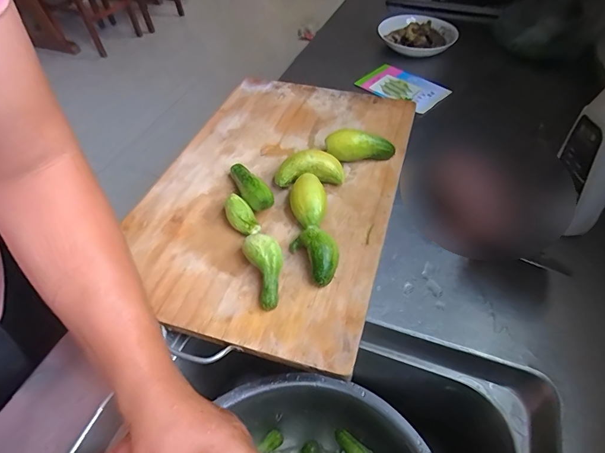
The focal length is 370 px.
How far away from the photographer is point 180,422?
0.871ft

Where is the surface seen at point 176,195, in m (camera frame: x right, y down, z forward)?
(-0.172, -0.042, 0.522)

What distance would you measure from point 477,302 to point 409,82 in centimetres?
48.7

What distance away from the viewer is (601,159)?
0.378m

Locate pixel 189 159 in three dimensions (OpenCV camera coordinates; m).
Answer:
(-0.169, -0.101, 0.567)

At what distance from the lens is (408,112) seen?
2.041 feet

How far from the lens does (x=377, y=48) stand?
99.7 centimetres

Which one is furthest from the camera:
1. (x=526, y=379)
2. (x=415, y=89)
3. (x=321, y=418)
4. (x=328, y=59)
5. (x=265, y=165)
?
(x=328, y=59)

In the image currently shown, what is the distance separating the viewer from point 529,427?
34.8 centimetres

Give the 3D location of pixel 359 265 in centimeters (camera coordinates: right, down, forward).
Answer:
(6.7, 4.5, 42.9)

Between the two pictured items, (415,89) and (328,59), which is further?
(328,59)

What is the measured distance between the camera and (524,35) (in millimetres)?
789

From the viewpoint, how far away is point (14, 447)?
0.349 meters

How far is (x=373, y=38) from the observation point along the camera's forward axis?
40.02 inches

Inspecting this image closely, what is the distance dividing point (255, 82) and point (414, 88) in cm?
31.0

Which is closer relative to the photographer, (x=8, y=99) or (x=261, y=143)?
(x=8, y=99)

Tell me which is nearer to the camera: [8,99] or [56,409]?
[8,99]

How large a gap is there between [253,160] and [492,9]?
0.718 m

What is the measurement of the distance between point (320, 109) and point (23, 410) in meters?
0.556

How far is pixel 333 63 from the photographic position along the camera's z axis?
1163 millimetres

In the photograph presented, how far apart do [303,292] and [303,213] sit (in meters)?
0.098

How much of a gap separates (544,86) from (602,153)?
419 mm

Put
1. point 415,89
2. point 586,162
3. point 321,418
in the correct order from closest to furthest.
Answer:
point 586,162, point 321,418, point 415,89
